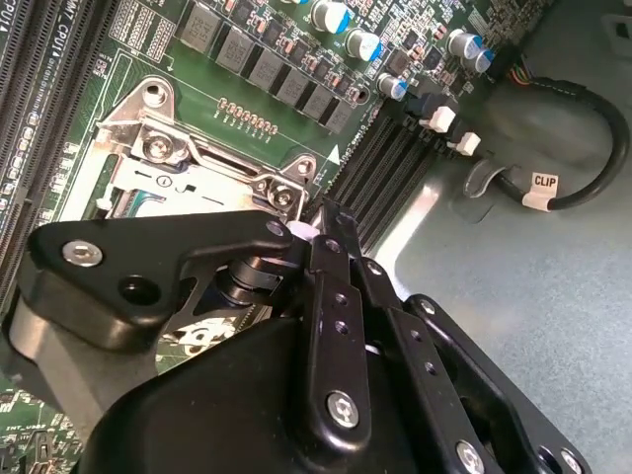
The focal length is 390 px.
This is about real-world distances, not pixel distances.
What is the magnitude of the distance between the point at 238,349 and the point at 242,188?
0.070 meters

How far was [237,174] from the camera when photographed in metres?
0.129

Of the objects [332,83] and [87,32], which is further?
[332,83]

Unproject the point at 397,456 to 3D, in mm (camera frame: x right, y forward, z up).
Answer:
(14, 66, -38)

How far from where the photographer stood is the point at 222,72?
0.114 m

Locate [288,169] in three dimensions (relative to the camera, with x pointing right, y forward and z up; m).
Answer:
(-0.010, 0.141, 0.024)

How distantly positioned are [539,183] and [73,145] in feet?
0.505

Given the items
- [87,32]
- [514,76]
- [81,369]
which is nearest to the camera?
[81,369]

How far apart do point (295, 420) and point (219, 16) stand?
101 mm

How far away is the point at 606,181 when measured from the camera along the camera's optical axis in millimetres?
123

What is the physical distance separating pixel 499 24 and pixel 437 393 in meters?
0.140

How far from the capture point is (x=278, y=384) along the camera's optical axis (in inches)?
2.75

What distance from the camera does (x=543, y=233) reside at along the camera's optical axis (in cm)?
14.2

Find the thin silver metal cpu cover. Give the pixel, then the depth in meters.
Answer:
[197,182], 0.122 meters

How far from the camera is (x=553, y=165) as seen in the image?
142mm

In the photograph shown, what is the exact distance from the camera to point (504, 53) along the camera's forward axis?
0.507ft

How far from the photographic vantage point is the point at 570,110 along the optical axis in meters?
0.139

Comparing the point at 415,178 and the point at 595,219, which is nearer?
the point at 595,219
